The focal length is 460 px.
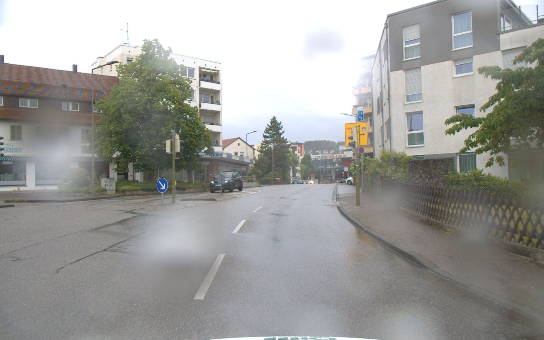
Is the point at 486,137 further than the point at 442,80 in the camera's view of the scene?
No

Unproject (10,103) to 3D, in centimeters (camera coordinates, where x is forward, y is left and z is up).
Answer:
(4441, 2581, 589)

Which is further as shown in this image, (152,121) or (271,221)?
(152,121)

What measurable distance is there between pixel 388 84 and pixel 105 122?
25.9m

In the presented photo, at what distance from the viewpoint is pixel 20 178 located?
4505cm

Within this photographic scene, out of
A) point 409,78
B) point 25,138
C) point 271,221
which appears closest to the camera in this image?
point 271,221

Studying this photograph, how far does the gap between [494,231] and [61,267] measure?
850 centimetres

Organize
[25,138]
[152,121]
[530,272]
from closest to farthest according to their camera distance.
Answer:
[530,272], [152,121], [25,138]

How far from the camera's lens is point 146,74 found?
41.5 metres

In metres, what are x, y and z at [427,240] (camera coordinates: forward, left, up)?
(9.20, -3.04, -1.41)

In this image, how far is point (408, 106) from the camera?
104 ft

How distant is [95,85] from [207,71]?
50.0 feet

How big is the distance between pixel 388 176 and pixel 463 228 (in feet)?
35.7

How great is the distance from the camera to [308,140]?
30330 mm

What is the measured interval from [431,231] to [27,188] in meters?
43.9

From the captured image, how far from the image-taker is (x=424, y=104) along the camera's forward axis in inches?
1218

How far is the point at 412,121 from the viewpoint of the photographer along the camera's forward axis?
116 feet

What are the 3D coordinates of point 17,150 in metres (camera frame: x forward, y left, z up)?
(44.06, 24.99, 1.55)

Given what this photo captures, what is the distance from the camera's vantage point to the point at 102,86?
174 ft

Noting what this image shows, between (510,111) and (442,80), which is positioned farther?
(442,80)

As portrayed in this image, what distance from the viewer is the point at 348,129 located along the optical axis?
3011cm

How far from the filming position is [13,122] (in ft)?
144

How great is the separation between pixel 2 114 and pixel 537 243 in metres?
47.5
